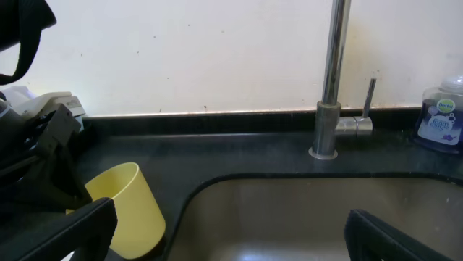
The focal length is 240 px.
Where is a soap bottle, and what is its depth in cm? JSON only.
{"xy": [440, 119], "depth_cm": 41.2}
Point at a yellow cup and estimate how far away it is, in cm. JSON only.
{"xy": [128, 209], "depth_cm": 22.6}
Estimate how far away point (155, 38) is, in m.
0.450
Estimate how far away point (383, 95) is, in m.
0.480
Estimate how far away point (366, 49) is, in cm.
44.7
